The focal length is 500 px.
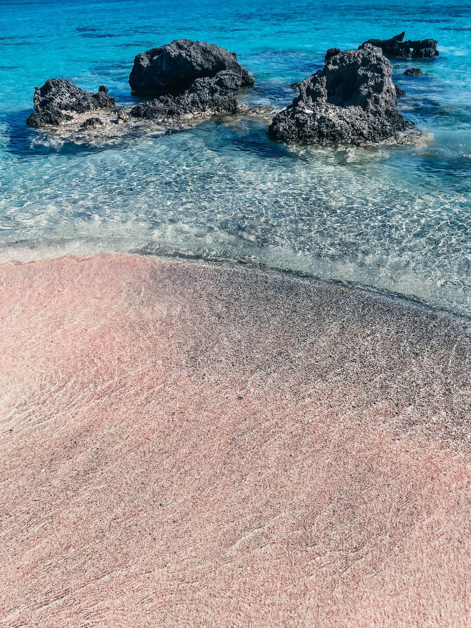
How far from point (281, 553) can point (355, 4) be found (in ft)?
175

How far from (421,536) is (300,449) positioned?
4.86ft

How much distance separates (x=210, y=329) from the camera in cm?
748

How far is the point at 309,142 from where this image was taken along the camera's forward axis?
15.0 meters

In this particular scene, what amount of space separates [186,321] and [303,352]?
1.87 m

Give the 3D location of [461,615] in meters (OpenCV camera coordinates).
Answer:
(1.91, 2.55, 4.20)

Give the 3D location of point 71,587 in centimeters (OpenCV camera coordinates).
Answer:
(-147, 245, 445)

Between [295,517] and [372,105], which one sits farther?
[372,105]

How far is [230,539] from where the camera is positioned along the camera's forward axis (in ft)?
15.6

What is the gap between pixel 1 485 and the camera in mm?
5348

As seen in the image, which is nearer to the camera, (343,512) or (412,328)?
(343,512)

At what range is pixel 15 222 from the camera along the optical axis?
440 inches

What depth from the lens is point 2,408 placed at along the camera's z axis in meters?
6.23

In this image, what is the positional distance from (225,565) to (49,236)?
26.6 feet

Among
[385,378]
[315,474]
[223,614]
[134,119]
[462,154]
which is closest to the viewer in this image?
[223,614]

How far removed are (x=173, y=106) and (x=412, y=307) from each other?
12.9m

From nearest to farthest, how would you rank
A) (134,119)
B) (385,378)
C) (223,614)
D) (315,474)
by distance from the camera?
1. (223,614)
2. (315,474)
3. (385,378)
4. (134,119)

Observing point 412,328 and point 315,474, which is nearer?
point 315,474

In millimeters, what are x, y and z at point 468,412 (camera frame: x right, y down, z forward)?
(2818, 1193, 6004)

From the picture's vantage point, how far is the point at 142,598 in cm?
437

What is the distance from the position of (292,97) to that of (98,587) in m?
18.4

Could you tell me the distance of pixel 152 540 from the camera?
477 cm

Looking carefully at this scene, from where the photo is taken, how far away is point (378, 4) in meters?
46.0
